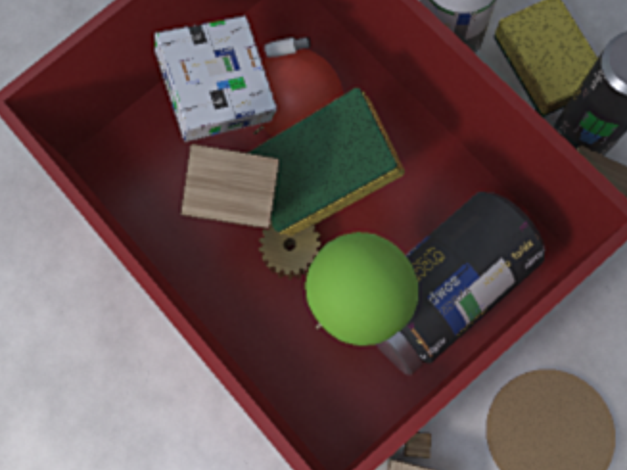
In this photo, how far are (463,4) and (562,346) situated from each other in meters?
0.289

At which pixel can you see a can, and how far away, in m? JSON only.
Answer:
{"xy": [618, 91], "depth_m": 0.503}

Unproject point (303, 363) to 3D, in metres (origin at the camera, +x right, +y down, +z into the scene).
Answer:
(-0.008, 0.111, 0.587)

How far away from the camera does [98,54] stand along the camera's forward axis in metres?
0.577

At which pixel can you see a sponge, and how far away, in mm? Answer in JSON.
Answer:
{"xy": [545, 52], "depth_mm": 626}

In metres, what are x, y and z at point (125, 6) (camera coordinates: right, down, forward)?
(-0.148, -0.179, 0.558)

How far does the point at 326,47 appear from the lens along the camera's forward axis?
0.668 meters

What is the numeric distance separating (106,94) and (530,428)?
1.528ft

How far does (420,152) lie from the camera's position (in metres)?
0.633

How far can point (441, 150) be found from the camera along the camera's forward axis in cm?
63.3

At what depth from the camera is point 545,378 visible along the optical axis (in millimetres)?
572

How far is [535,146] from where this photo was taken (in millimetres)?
526

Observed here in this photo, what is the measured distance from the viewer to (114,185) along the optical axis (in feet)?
2.106

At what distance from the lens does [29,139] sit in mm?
529

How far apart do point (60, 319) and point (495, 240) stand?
0.382 m
